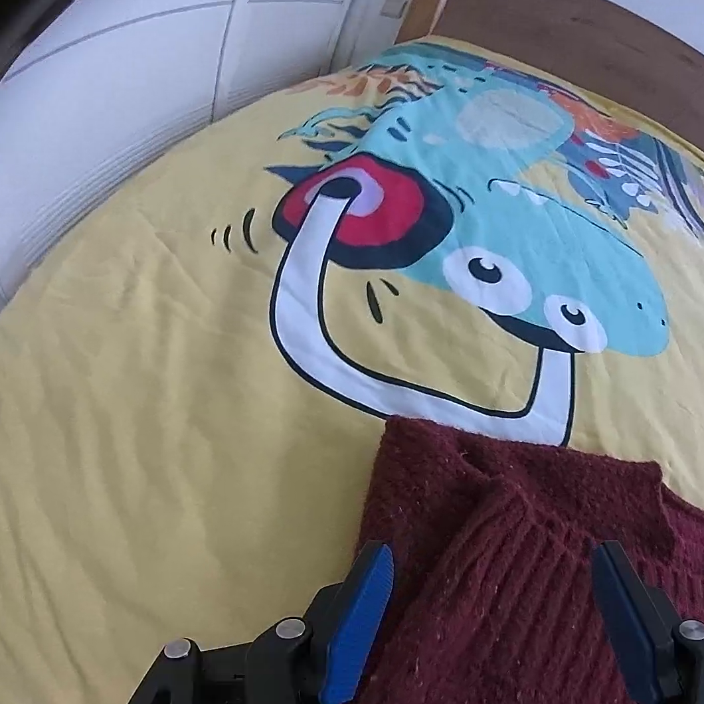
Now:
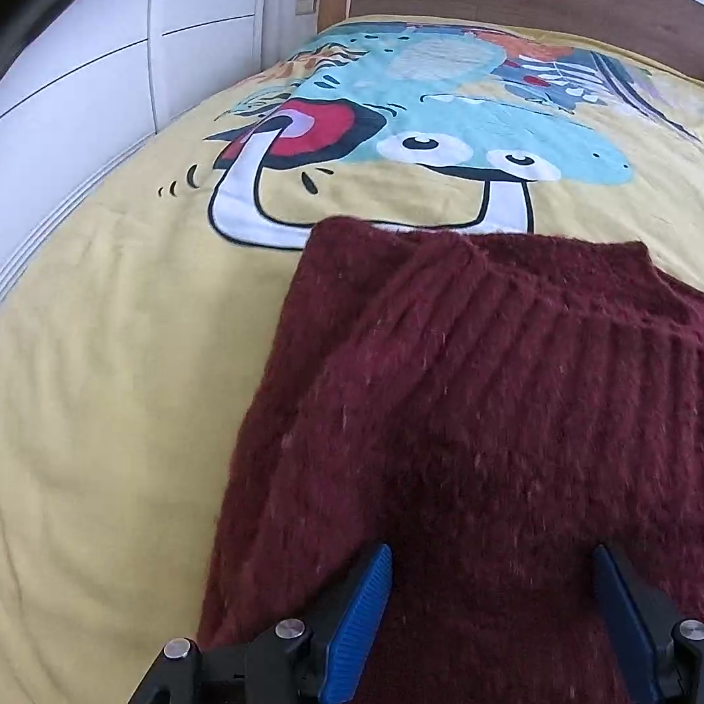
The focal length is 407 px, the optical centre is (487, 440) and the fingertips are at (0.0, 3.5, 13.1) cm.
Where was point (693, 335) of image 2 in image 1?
[671, 577]
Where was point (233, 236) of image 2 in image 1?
[295, 361]
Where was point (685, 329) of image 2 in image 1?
[667, 571]
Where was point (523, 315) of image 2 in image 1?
[552, 572]
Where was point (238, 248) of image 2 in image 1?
[300, 381]
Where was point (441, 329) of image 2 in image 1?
[495, 583]
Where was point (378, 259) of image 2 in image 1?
[450, 491]
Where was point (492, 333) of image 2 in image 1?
[530, 590]
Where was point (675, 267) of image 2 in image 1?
[679, 477]
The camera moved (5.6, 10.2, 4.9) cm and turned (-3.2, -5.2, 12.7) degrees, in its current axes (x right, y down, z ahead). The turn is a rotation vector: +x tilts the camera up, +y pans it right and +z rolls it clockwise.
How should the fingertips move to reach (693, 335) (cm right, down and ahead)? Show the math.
Same point in image 1: (671, 577)
Lens distortion: too large to triangulate
Estimated depth ≈ 17.2 cm
Right of the camera ≈ 9.8 cm
Down from the camera ≈ -5.0 cm
Offset = (right, down, depth) − fingertips = (9.8, -5.0, 17.2) − (0.0, 3.5, 13.1) = (9.8, -8.5, 4.1) cm
Between the fingers? no
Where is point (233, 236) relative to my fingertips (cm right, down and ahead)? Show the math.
Same point in image 1: (295, 361)
Lens distortion: too large to triangulate
Estimated depth ≈ 21.3 cm
Right of the camera ≈ -17.4 cm
Down from the camera ≈ -14.0 cm
Offset = (right, down, depth) − fingertips = (-17.4, -14.0, 21.3) − (0.0, 3.5, 13.1) = (-17.4, -17.5, 8.2) cm
Between the fingers? no
